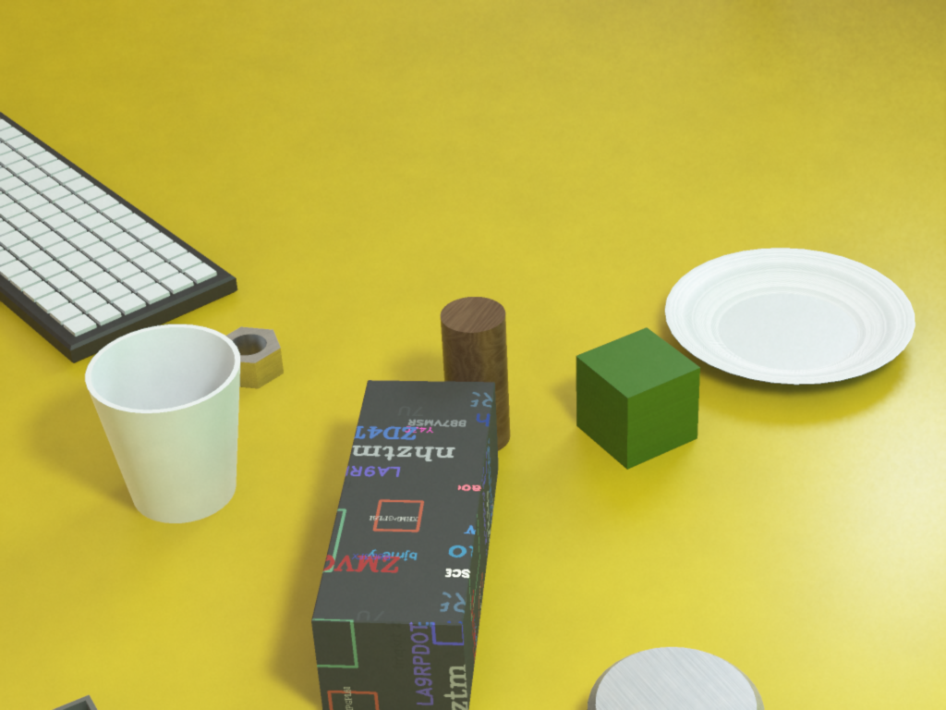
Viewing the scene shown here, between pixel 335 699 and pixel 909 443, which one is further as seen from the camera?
pixel 909 443

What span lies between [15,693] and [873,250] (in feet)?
2.168

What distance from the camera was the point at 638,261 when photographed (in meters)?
1.250

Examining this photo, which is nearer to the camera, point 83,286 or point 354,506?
point 354,506

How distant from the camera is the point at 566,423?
43.21 inches

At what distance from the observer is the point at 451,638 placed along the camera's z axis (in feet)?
2.848

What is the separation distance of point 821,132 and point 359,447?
1.902 ft

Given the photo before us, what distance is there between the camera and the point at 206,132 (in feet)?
4.726

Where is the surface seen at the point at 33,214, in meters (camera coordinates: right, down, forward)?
(-0.324, -0.104, 1.311)

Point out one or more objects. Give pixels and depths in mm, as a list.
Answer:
- box (409, 549): 909 mm
- cube (637, 397): 1032 mm

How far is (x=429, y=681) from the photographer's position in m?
0.886

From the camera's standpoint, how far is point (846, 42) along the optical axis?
5.011ft

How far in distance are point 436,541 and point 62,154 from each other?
646 millimetres

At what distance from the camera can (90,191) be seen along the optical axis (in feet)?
4.370

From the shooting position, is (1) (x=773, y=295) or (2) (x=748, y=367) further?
(1) (x=773, y=295)

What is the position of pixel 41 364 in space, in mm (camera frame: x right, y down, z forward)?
(-286, 6, 1176)

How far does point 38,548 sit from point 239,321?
0.248 metres

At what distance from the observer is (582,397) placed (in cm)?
107.6
